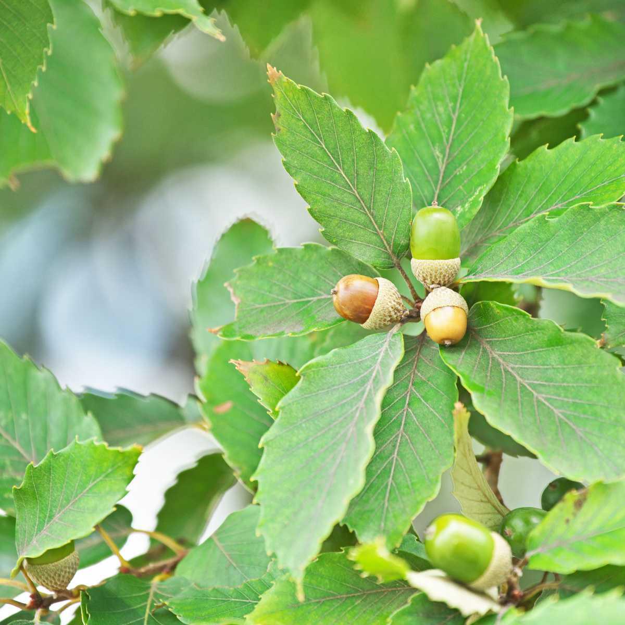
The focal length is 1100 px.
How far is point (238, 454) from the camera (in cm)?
39.4
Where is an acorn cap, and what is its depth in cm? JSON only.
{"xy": [385, 306], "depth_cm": 31.7}
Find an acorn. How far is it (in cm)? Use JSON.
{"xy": [468, 552], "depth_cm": 27.4}
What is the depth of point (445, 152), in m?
0.344
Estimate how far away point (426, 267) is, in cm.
31.5
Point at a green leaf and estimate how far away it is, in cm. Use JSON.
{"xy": [322, 447], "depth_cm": 28.2}
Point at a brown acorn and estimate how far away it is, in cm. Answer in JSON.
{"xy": [367, 301], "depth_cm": 31.6}
